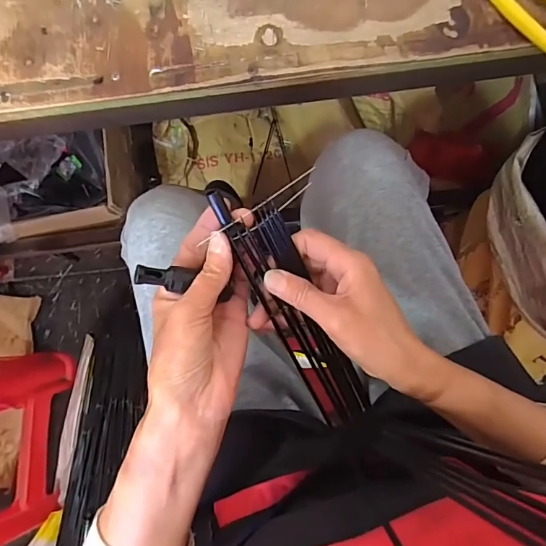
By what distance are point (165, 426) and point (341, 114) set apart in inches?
32.81

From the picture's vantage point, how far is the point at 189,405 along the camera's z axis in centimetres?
27.4

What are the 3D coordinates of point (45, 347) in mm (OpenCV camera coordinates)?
(-567, 185, 1110)

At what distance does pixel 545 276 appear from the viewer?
0.624 metres

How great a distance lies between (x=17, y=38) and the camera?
403mm

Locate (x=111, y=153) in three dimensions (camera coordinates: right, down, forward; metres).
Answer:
(-0.349, -0.261, 0.926)

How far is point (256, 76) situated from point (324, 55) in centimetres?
6.5

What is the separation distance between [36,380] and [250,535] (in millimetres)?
784

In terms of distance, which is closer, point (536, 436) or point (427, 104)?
point (536, 436)

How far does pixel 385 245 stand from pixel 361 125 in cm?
67.9

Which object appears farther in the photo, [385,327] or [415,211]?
[415,211]

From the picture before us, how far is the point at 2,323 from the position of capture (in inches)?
43.34

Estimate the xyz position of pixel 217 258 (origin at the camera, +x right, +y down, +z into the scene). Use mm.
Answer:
(-37, -11, 291)

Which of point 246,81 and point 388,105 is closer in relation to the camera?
point 246,81

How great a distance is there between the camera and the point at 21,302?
1.088m

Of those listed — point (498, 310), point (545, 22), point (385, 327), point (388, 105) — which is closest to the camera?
point (385, 327)

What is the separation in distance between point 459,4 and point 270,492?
47.9 cm

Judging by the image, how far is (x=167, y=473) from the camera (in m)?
0.284

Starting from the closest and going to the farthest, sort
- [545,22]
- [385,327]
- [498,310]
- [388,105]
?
[385,327] < [545,22] < [498,310] < [388,105]

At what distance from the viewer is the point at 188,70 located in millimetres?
385

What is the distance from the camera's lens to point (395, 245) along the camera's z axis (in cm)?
42.6

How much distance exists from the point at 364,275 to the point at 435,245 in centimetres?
18.1

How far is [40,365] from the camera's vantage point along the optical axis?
3.484 ft
